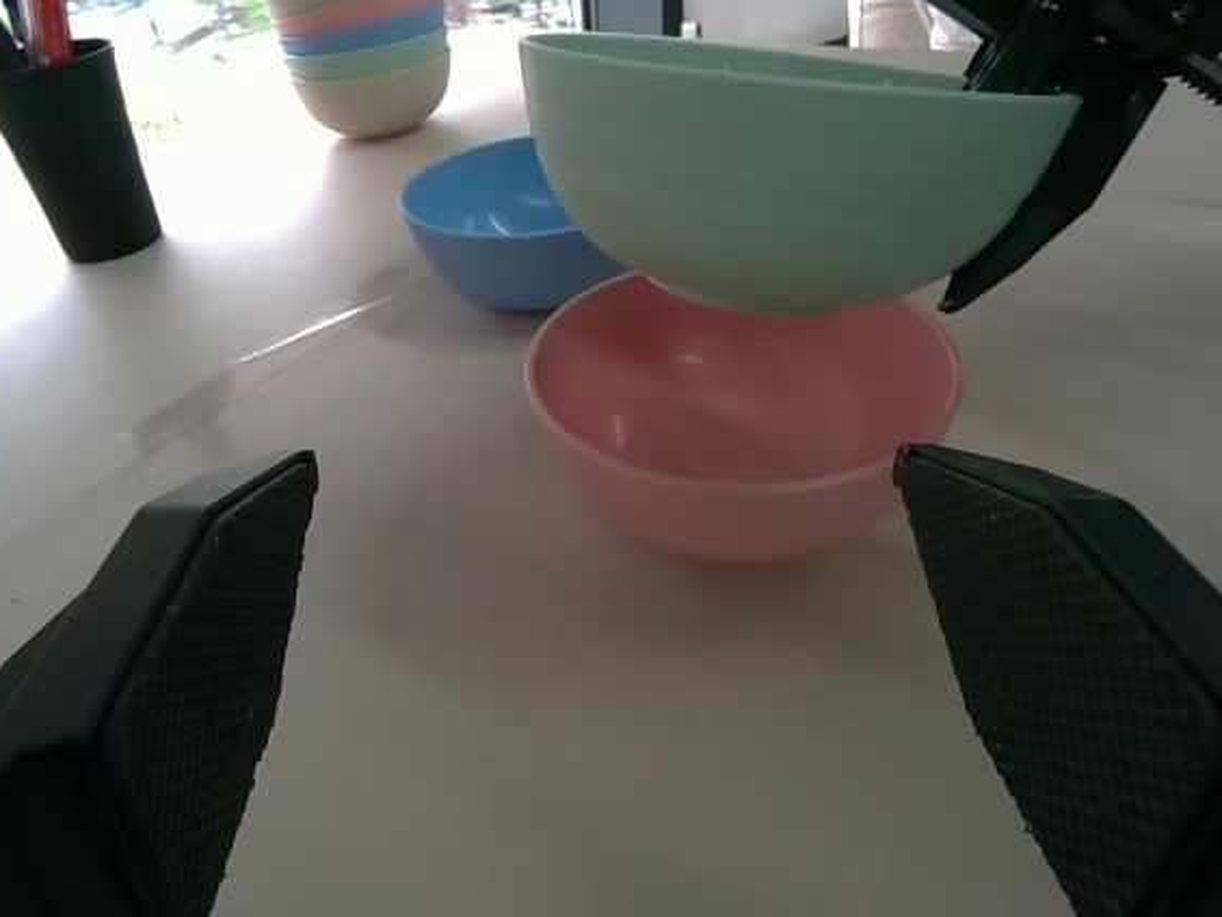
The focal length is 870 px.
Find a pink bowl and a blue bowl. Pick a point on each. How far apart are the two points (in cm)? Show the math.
Pink bowl: at (383, 3), depth ≈ 58.5 cm
Blue bowl: at (422, 20), depth ≈ 60.8 cm
Offset in the image plane ≈ 2.4 cm
Depth offset = 60.8 - 58.5 = 2.3 cm
Distance = sqrt(offset in the image plane^2 + depth offset^2) = sqrt(2.4^2 + 2.3^2) = 3.3 cm
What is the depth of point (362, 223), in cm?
53.0
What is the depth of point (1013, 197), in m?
0.212
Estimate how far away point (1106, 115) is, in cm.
23.2
